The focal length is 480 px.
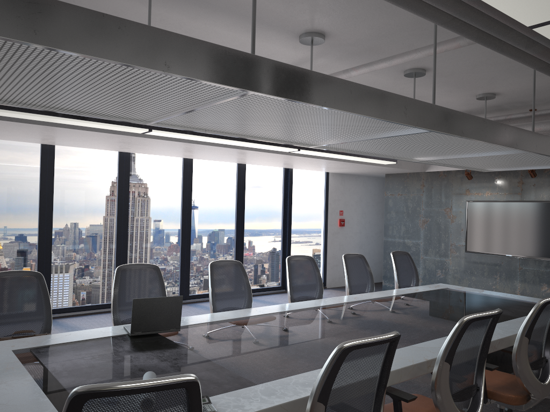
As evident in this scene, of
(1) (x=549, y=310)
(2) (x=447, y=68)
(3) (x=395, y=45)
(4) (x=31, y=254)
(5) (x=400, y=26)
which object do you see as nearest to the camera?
(1) (x=549, y=310)

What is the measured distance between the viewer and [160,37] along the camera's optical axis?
2138 millimetres

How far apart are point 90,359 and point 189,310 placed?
502 cm

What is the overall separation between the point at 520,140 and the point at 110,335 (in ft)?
12.6

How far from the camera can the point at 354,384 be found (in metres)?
2.19

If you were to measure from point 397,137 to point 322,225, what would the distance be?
6.60m

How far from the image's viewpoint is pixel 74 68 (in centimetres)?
219

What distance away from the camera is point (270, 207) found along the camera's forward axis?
961cm

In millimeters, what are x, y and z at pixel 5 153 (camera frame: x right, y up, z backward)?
(-3777, 734, -6678)

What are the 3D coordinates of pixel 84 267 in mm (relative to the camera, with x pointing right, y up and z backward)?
(-2948, -958, -7353)

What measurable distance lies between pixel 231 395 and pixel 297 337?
1.21 metres

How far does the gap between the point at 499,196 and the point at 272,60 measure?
708 cm

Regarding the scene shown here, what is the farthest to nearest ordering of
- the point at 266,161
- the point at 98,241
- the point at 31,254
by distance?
the point at 266,161 → the point at 98,241 → the point at 31,254

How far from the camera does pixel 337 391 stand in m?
2.12

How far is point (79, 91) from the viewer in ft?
8.65

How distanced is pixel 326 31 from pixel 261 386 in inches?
127

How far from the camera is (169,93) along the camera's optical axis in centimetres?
262

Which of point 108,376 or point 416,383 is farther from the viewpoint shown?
point 416,383

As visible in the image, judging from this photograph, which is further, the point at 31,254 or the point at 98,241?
the point at 98,241

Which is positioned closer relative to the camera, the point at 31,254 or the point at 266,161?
the point at 31,254

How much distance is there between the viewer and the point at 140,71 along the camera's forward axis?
2.22 metres

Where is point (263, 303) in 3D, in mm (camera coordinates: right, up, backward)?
(-207, -1759, -8545)

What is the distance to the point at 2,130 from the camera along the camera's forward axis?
557 cm
